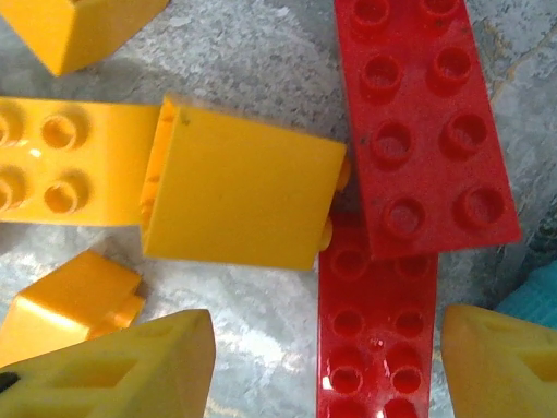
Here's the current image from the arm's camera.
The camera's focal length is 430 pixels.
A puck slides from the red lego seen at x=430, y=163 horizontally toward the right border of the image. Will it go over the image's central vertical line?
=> no
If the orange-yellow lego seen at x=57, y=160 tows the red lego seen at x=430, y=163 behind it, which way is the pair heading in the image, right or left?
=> left
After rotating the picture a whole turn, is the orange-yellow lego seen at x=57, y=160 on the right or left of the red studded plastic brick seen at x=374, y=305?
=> left
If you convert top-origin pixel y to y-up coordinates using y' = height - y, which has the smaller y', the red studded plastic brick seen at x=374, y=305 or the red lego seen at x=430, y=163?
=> the red studded plastic brick
